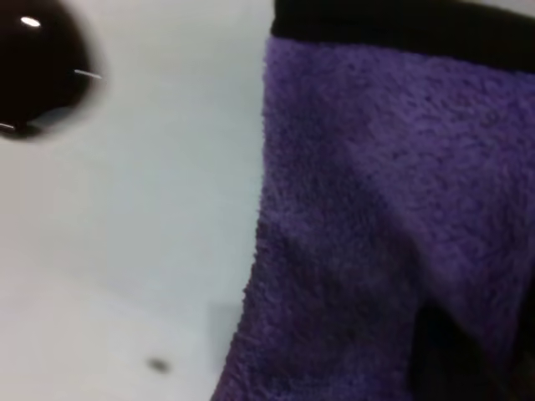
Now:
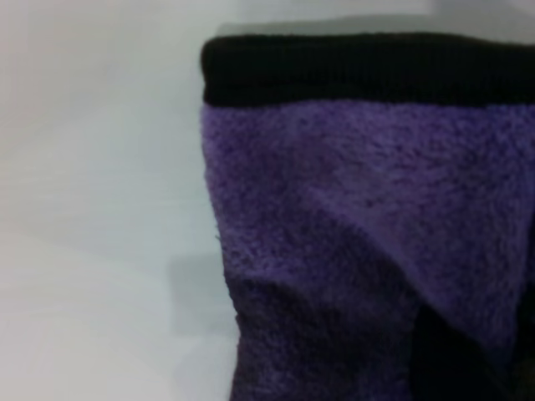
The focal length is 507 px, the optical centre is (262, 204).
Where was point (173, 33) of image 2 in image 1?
out of view
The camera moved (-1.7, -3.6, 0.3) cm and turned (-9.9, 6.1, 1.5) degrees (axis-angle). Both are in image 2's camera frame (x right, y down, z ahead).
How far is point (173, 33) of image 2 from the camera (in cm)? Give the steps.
Match in image 1: out of view, so can't triangulate
Depth ≈ 11.1 cm
